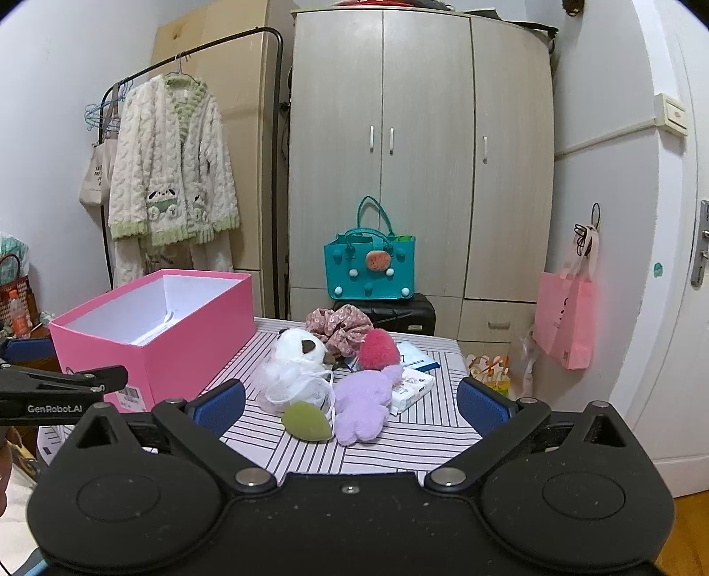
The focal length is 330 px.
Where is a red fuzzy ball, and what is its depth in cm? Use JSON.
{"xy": [377, 350], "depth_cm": 42.8}
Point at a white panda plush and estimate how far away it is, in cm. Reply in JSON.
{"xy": [301, 350], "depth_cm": 39.3}
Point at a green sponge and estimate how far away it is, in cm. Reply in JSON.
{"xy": [306, 421], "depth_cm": 31.9}
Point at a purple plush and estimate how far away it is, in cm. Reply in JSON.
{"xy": [364, 403], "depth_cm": 33.7}
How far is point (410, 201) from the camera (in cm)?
114.2
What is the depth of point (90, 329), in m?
0.38
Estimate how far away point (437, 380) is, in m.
0.45
